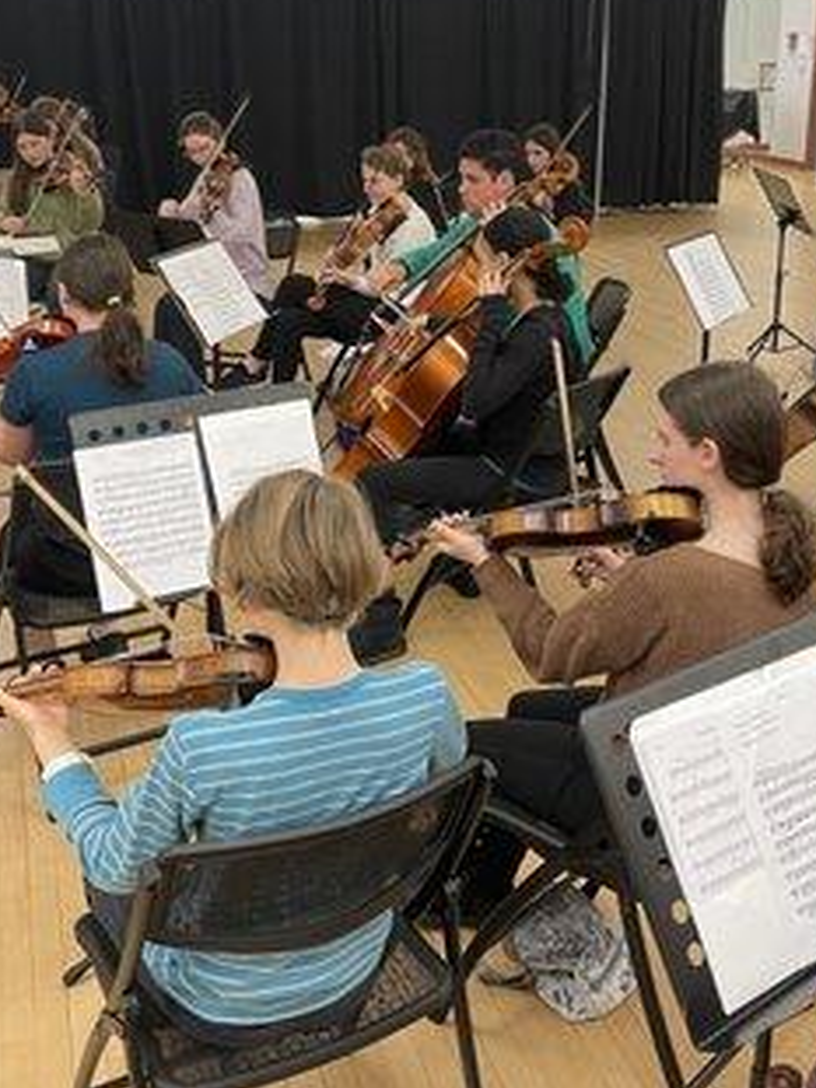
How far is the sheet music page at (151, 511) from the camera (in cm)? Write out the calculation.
Edge pixels: (131, 439), (165, 600)
True span ≈ 35.6 cm
Span in pixels = √((165 − 131)² + (600 − 439)²) = 165 px
Focal length ≈ 1370 px
Distance = focal length × true span / span in pixels = 1370 × 35.6 / 165 = 295.6 cm
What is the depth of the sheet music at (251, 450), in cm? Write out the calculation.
Edge pixels: (204, 468), (319, 442)
True span ≈ 26.3 cm
Span in pixels = √((319 − 204)² + (468 − 442)²) = 118 px
Distance = focal length × true span / span in pixels = 1370 × 26.3 / 118 = 305.3 cm
